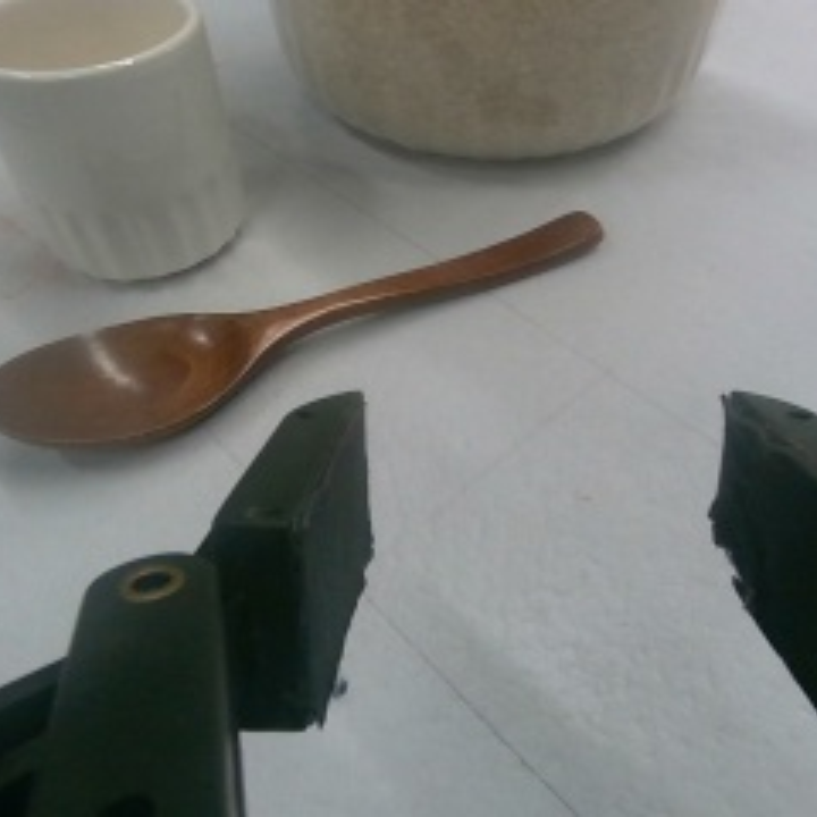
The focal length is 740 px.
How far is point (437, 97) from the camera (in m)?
0.24
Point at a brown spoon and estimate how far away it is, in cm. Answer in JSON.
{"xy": [120, 382], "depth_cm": 19.1}
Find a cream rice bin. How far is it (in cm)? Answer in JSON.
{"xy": [461, 76], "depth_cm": 23.3}
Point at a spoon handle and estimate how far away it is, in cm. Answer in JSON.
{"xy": [522, 257], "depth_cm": 23.6}
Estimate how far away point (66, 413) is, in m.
0.18
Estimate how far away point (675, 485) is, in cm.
18.5
